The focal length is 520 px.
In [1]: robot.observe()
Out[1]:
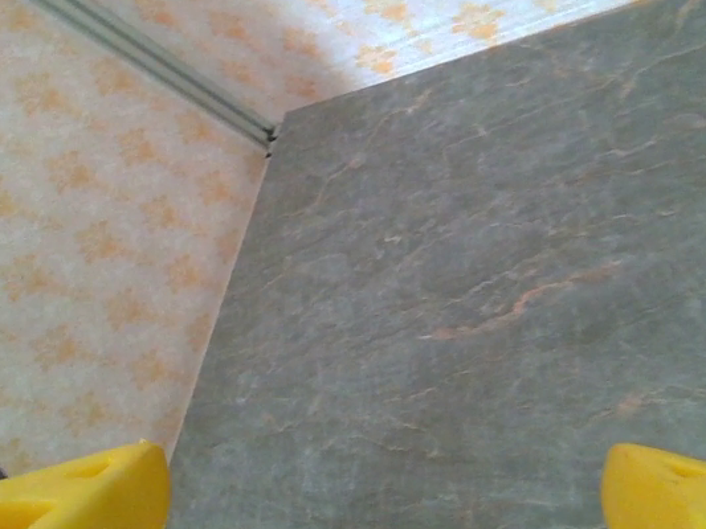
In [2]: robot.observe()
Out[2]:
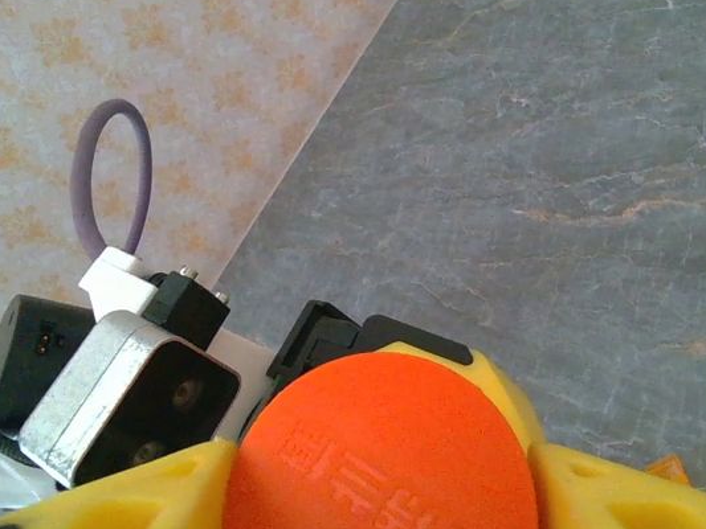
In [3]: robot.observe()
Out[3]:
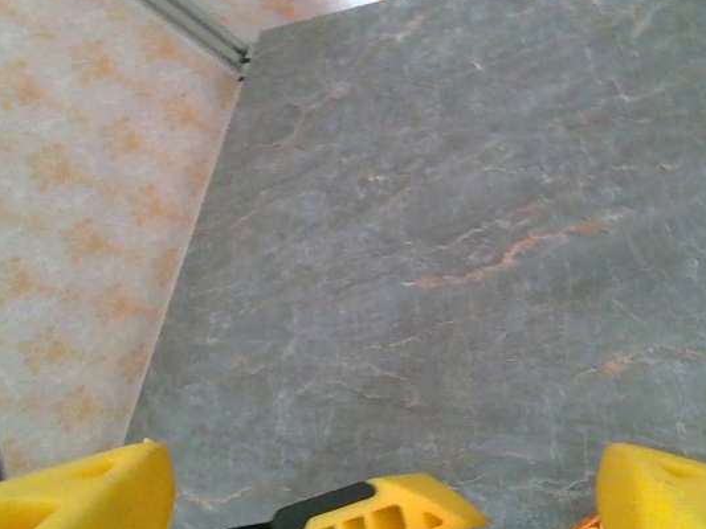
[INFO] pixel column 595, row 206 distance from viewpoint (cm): 36.8
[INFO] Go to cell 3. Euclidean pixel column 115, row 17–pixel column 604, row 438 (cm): 72.5
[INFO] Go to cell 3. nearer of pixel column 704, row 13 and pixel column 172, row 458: pixel column 704, row 13
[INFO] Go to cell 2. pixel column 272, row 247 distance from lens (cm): 67.6
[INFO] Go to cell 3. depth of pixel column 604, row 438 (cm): 32.1
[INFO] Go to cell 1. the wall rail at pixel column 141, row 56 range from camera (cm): 71.9
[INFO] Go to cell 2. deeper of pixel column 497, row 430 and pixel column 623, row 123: pixel column 623, row 123
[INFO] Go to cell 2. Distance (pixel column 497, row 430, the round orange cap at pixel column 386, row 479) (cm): 1.9
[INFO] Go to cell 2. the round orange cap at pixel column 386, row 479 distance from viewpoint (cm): 7.9
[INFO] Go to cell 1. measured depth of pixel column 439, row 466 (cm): 41.3
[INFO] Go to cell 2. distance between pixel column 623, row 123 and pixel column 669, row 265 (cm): 13.1
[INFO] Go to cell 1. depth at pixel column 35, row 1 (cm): 64.9
